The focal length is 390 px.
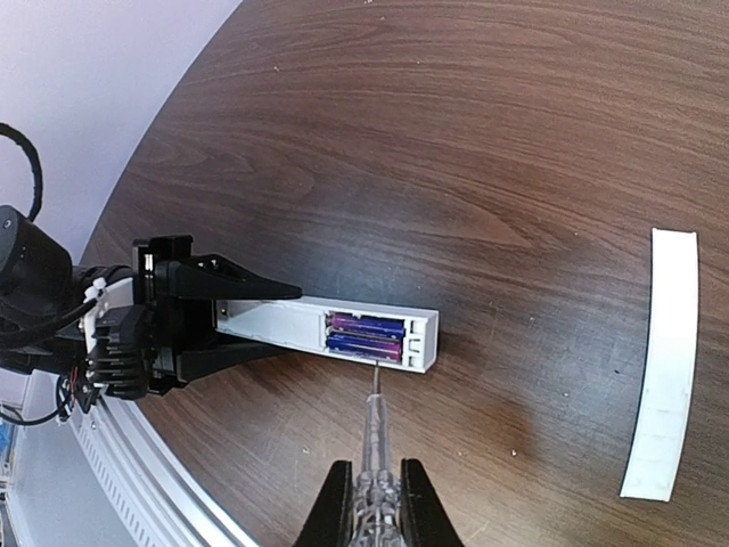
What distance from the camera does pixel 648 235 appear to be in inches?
7.36

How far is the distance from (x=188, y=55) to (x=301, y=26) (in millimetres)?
297

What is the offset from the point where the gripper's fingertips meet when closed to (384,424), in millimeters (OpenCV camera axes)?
(3, -9, 17)

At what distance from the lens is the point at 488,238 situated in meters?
0.233

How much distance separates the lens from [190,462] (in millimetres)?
280

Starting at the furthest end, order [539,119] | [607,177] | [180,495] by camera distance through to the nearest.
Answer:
[180,495]
[539,119]
[607,177]

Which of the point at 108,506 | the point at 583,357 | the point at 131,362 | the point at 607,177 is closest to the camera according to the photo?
the point at 131,362

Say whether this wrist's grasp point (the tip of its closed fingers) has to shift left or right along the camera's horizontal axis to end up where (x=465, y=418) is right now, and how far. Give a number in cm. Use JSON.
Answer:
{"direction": "right", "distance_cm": 5.2}

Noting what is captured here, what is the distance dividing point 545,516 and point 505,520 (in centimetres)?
2.2

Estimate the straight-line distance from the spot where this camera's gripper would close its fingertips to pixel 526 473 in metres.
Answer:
0.131

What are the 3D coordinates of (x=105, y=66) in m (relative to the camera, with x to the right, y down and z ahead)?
(-0.444, -0.342, 0.479)

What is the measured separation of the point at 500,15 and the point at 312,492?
16.69 inches

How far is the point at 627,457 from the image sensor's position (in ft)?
0.511

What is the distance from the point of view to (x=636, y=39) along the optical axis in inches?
8.86

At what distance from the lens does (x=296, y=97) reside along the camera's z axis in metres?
0.373

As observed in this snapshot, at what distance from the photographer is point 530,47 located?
0.267 metres

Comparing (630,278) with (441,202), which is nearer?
(630,278)

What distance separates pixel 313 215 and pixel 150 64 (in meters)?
0.524

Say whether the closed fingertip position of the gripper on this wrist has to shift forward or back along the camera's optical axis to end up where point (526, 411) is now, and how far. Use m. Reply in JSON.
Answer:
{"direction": "forward", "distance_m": 0.098}

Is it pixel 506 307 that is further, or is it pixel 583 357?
pixel 506 307

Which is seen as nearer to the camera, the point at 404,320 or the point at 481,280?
the point at 404,320

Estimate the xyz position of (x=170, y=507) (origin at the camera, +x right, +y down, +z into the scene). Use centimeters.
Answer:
(-18.2, 21.5, 27.4)

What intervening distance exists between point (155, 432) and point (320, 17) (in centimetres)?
51.5

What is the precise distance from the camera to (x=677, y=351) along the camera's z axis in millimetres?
159

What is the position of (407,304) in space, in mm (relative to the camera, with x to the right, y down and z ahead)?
(23, 21, 243)

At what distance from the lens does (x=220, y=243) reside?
34.5 centimetres

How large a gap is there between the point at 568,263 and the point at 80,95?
2.296ft
